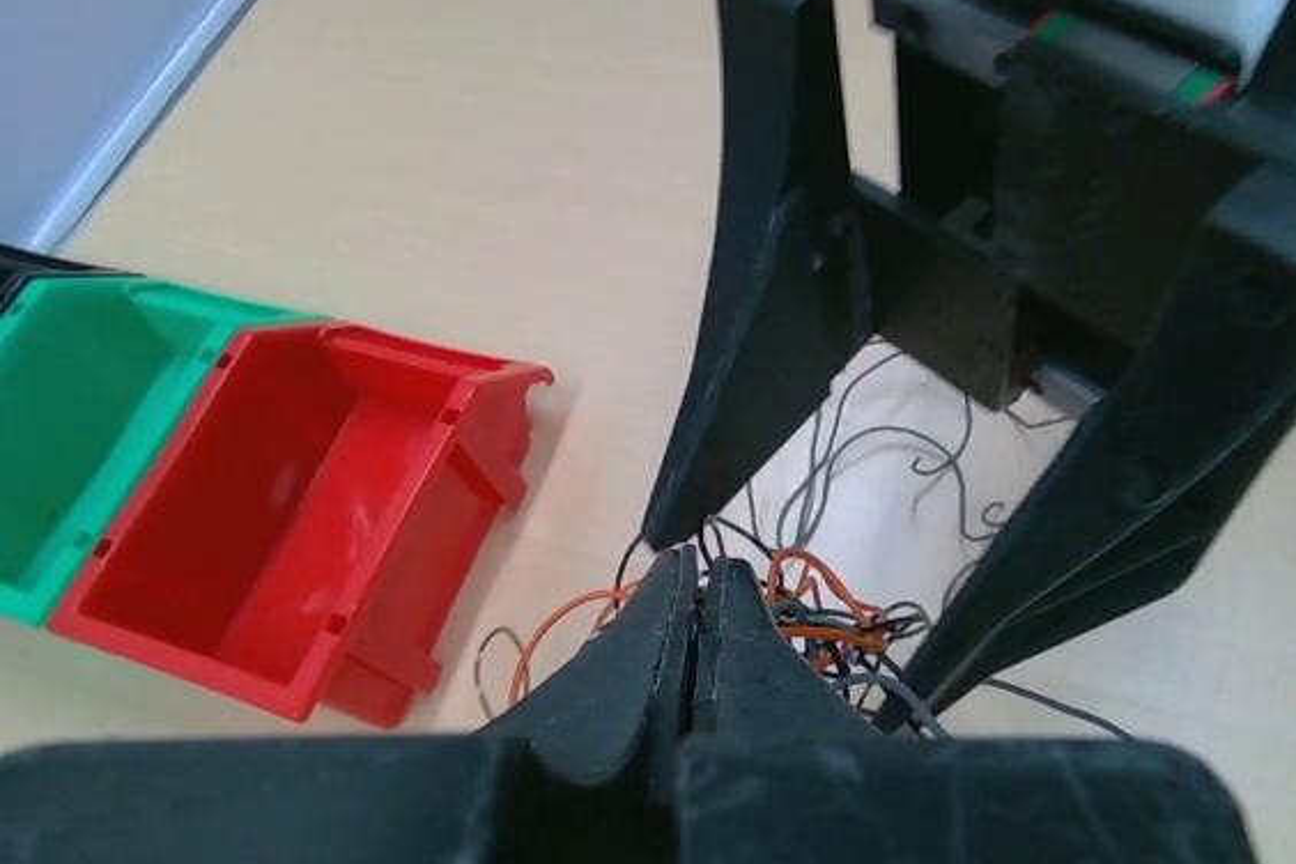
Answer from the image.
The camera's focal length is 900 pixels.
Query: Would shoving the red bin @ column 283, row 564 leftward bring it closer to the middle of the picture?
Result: no
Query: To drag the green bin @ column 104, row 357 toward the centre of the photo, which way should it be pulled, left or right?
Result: right
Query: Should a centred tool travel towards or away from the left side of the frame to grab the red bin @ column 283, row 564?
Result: towards
